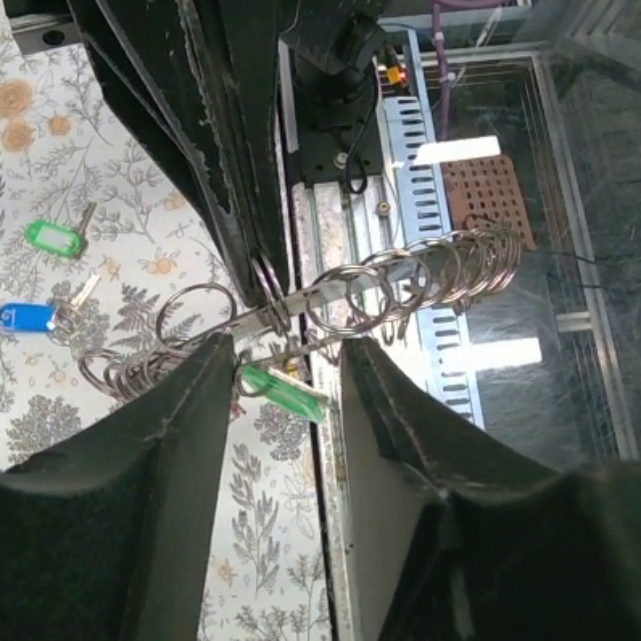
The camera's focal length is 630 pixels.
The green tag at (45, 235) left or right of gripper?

Left.

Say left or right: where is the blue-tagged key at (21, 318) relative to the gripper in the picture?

Left.

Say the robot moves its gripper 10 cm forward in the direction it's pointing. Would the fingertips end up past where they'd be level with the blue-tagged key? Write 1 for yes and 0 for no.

0

